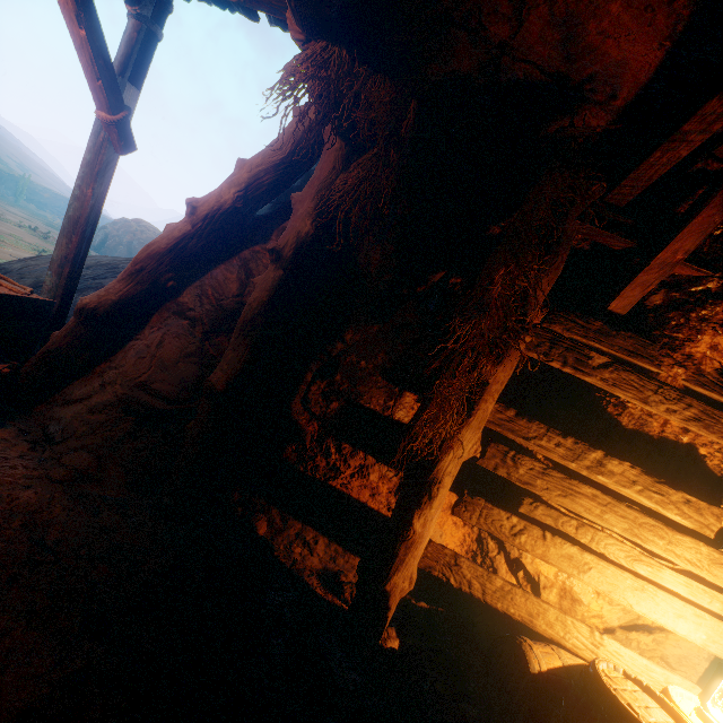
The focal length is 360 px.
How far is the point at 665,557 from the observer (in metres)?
2.88

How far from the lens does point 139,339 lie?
3746 mm

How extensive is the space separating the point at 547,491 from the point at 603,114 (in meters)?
2.84

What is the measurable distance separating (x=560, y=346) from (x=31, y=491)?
4.35m

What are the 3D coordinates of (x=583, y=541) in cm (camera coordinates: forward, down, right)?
(297, 148, 182)

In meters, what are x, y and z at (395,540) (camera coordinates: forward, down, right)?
(2.82, 1.40, 0.27)

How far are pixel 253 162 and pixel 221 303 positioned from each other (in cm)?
138

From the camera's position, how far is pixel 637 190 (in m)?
2.53

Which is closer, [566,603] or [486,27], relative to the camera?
[486,27]

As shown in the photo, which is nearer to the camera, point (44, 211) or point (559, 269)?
point (559, 269)

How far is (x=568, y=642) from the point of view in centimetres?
292

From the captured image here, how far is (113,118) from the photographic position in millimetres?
3600

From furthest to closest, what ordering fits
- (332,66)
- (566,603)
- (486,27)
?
(566,603) → (332,66) → (486,27)

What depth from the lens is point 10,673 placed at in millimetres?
1723

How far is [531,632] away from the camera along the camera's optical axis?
3445 millimetres

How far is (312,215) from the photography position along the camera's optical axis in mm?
3164

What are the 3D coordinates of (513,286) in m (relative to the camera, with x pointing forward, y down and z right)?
(2.84, -0.59, 1.19)

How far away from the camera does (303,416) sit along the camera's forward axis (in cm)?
371

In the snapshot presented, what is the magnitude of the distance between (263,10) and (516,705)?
5.97m

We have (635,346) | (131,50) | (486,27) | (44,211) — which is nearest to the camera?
(486,27)

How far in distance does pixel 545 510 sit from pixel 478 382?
52.9 inches

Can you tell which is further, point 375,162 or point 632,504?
point 632,504

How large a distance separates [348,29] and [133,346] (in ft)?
11.0
